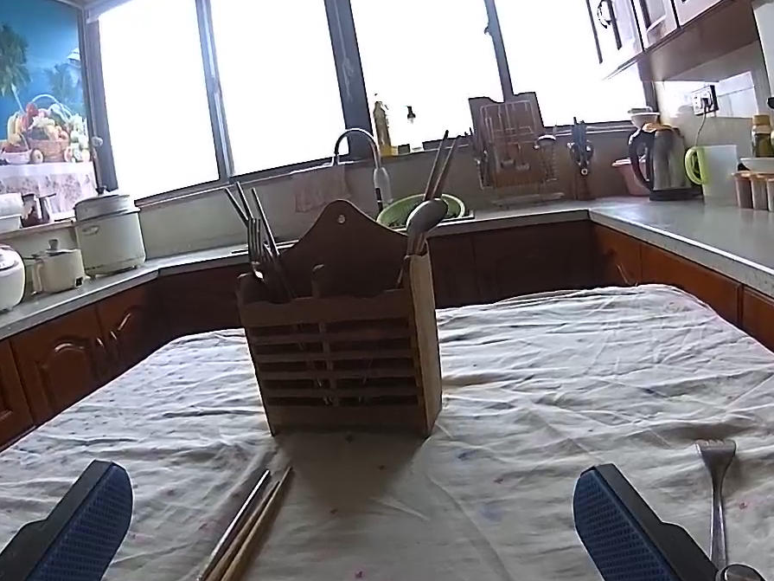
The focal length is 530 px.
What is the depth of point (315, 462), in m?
0.39
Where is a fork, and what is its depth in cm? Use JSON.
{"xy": [715, 452], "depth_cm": 26.5}
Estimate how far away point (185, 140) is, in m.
2.45
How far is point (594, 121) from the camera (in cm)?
199.1
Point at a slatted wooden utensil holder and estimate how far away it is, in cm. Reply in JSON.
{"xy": [349, 355], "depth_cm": 40.8}
